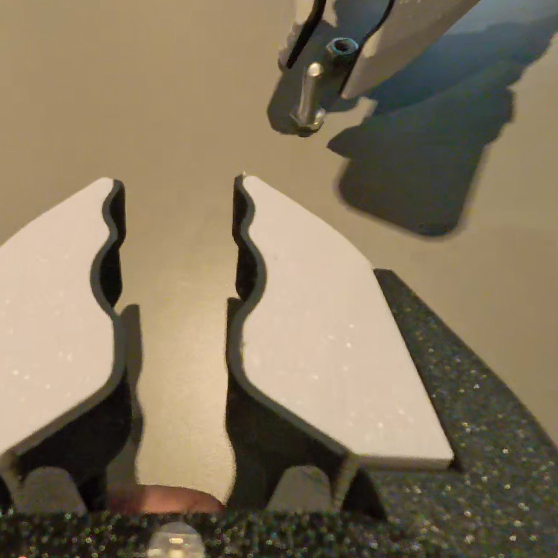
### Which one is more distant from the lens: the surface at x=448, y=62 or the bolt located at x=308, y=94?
The surface at x=448, y=62

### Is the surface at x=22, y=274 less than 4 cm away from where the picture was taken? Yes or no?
No

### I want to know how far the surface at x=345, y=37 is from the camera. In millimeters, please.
250 mm

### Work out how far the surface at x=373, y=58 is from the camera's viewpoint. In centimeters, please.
18.1 cm

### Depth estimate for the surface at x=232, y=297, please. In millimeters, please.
183 mm

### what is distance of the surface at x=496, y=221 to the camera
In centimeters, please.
20.7 cm

